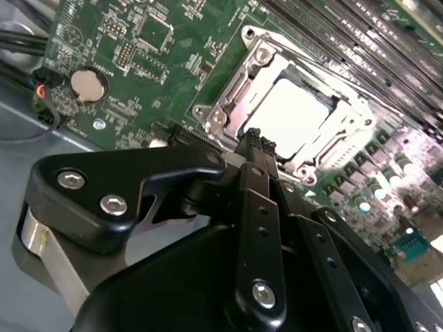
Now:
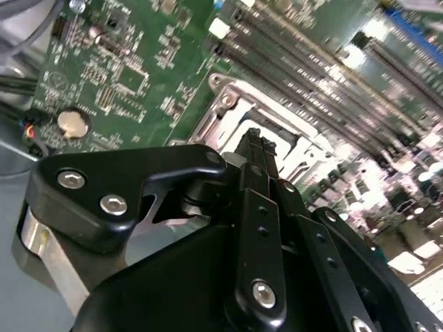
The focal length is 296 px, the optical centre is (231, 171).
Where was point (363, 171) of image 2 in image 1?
[405, 141]
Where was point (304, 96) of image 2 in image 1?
[347, 52]
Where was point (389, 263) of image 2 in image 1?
[430, 245]
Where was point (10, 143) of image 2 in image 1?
[17, 109]
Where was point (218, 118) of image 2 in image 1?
[250, 78]
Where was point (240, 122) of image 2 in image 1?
[275, 82]
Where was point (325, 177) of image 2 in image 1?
[362, 149]
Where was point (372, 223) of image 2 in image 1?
[410, 201]
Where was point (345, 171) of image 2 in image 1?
[386, 142]
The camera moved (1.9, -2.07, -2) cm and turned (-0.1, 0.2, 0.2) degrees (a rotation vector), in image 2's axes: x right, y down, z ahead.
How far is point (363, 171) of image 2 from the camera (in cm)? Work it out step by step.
In image 1: (405, 141)
Lens distortion: small
Without the rotation = (405, 141) rotated by (0.1, -0.2, -0.2) degrees = (404, 140)
Parallax in x = 404 - 363 = 41 px
Pixels from centre = 404 - 231 = 173 px
Depth = (focal length × move right - pixels from centre × move ahead) / parallax = (296 × 1.9 - 173 × (-2)) / 41 = (562.4 - (-346)) / 41 = 908.4 / 41 = 22.2 cm
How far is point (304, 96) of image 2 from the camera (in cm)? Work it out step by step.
In image 1: (347, 52)
Lens distortion: small
Without the rotation = (347, 52) rotated by (0.1, -0.2, -0.2) degrees = (345, 51)
Parallax in y = 51 - 96 = -45 px
Pixels from centre = 51 - 171 = -120 px
Depth = (focal length × move down - pixels from centre × move ahead) / parallax = (296 × (-2.07) - (-120) × (-2)) / (-45) = (-612.72 - 240) / (-45) = -852.72 / (-45) = 18.9 cm
